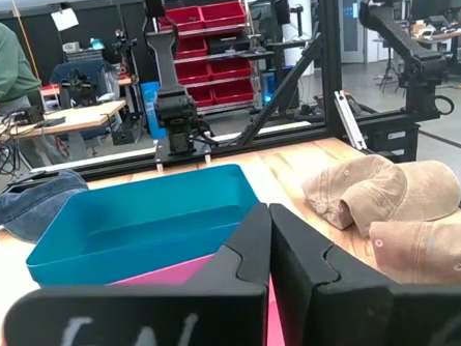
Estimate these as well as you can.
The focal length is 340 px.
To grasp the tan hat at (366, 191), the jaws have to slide right.
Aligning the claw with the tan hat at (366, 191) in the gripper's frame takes 141 millimeters right and 113 millimeters down.
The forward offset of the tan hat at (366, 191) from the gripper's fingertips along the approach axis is 269 millimeters.
